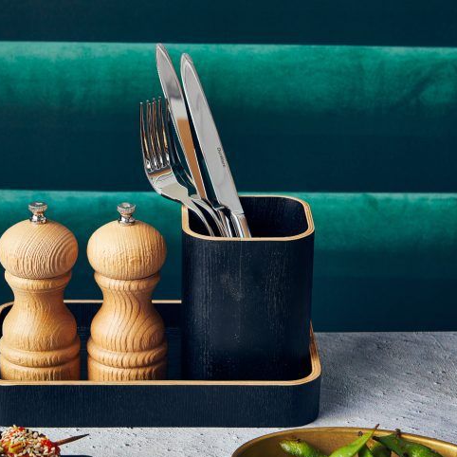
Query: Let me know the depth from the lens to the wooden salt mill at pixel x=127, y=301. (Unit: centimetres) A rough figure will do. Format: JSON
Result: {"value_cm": 95}
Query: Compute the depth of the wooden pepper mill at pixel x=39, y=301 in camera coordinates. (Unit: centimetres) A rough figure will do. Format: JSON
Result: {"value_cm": 95}
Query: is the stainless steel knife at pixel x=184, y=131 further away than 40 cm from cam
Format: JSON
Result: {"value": true}
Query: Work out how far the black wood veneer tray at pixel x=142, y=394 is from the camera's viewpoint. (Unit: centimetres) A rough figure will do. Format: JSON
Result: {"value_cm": 94}
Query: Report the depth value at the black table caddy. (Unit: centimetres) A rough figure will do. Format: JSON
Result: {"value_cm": 93}
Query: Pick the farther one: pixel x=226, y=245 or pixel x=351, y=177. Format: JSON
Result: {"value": "pixel x=351, y=177"}
